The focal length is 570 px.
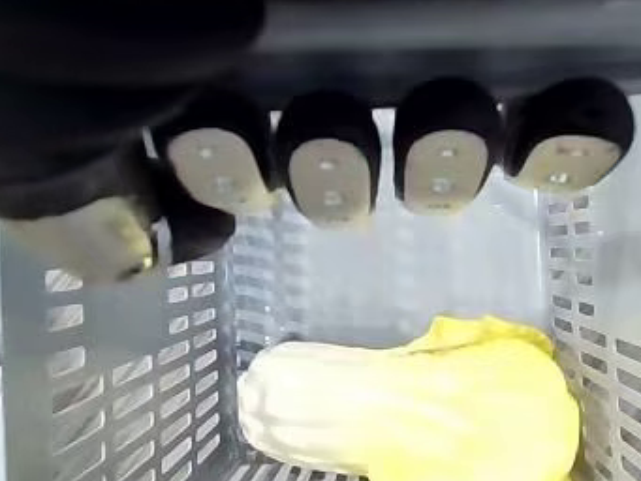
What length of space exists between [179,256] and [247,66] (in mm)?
40

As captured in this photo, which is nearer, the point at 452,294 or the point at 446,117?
the point at 446,117

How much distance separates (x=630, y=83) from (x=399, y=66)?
3.3 centimetres

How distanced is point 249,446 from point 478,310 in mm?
171

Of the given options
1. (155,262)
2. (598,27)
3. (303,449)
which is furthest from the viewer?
(303,449)

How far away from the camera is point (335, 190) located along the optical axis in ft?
0.293

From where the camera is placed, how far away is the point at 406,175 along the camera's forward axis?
0.088 m

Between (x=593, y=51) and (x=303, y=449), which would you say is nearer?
(x=593, y=51)

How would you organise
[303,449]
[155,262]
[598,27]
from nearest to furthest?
1. [598,27]
2. [155,262]
3. [303,449]

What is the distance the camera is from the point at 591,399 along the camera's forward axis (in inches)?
11.52

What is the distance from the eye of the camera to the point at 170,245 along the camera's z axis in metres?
0.100

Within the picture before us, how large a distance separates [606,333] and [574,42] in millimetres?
241

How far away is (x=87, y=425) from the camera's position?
23.6 cm

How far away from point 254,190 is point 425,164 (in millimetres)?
27

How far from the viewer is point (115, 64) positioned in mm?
56

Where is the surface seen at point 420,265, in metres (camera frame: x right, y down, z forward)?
(0.068, 0.017, 0.385)

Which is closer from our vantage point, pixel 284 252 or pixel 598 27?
pixel 598 27

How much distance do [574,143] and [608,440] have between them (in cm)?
25.1

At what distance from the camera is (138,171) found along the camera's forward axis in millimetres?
84

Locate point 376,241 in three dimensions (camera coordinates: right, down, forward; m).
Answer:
(0.039, 0.001, 0.389)

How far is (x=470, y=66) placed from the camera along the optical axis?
3.01 inches

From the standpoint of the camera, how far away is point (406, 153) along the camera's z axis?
0.083 m

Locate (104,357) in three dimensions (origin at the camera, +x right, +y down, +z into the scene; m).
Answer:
(-0.093, 0.051, 0.248)
